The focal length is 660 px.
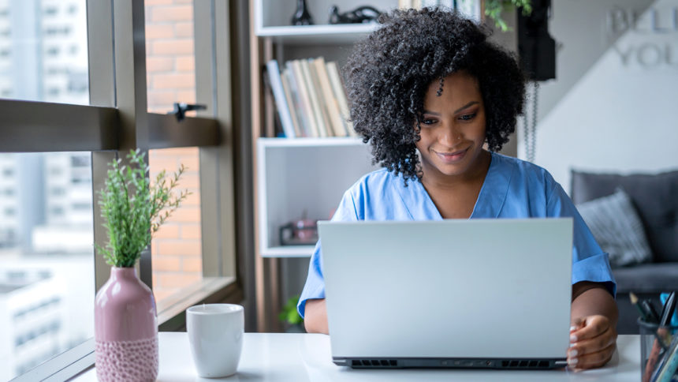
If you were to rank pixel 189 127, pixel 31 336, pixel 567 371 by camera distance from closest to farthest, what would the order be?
pixel 567 371
pixel 31 336
pixel 189 127

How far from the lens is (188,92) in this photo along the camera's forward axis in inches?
91.3

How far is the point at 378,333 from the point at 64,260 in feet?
2.89

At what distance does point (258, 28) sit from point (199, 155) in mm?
513

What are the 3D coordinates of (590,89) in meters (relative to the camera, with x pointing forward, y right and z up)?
(3.99, 1.53, 0.61)

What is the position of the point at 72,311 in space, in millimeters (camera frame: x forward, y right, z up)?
(1555, -628, -284)

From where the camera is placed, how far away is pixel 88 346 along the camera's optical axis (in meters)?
1.53

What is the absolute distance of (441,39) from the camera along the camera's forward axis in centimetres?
142

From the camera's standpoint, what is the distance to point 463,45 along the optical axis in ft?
4.61

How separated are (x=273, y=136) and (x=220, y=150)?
0.81ft

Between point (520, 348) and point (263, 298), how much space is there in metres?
1.65

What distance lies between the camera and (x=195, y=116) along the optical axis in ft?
7.44

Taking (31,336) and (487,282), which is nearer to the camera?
(487,282)

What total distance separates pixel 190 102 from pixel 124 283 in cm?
145

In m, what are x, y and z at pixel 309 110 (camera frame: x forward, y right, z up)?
(2.48, -0.11, 0.30)

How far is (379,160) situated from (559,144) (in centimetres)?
277

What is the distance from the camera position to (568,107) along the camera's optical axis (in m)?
4.02

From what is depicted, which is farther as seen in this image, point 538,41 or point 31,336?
point 538,41

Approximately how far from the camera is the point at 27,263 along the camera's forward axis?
1.37m

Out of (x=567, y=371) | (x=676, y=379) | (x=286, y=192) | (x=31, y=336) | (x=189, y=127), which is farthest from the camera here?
(x=286, y=192)

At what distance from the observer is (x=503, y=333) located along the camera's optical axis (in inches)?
37.8

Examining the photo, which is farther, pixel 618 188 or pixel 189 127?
pixel 618 188

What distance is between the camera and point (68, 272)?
1.54 meters
